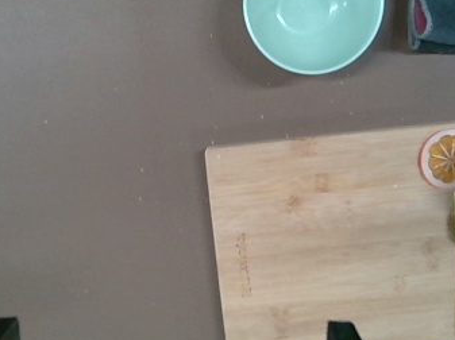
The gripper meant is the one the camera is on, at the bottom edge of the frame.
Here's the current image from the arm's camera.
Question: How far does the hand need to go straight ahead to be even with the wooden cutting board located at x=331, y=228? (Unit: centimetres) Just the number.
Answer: 34.5

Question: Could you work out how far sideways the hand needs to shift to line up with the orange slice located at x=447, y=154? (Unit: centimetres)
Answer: 23.8 to the right

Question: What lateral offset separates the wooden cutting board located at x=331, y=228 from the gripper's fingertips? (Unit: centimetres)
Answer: 13.1 to the right

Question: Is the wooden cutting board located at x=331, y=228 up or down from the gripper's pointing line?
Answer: down

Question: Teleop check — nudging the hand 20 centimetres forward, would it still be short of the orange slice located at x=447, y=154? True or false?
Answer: true

